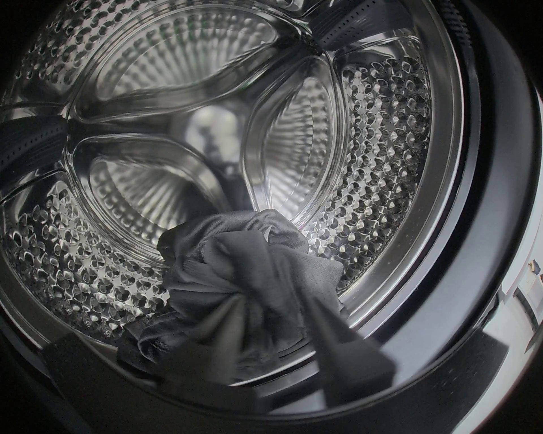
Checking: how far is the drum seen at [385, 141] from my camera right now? 168mm
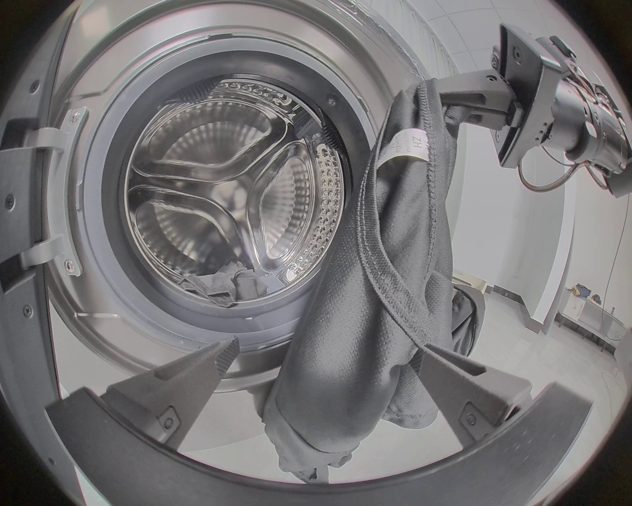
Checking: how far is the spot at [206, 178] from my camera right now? 319mm
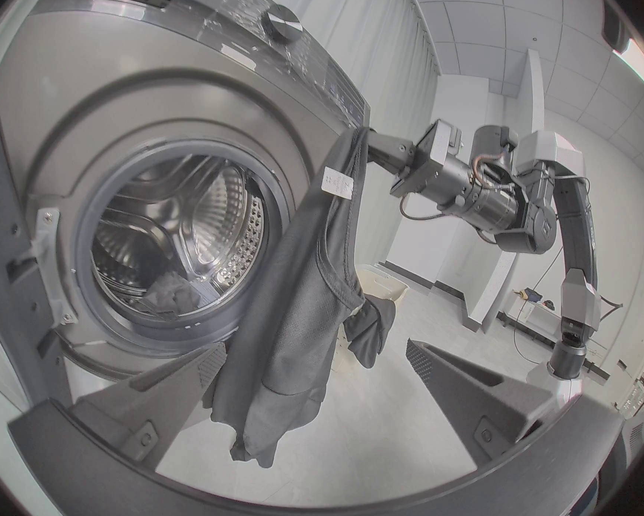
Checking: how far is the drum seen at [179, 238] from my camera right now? 425mm
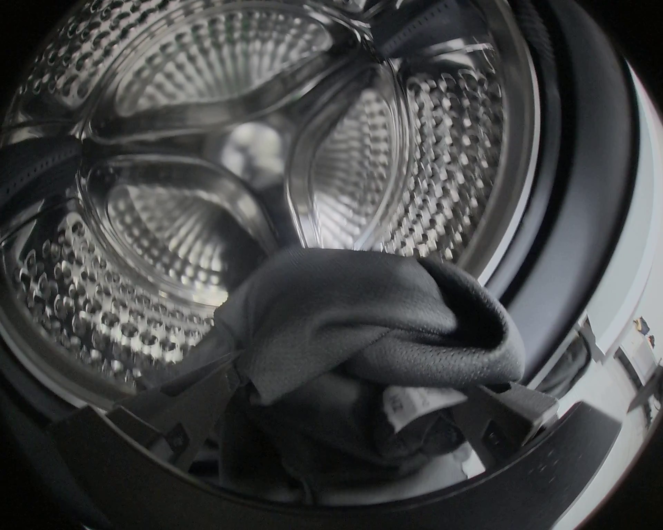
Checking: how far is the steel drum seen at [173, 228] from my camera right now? 194mm
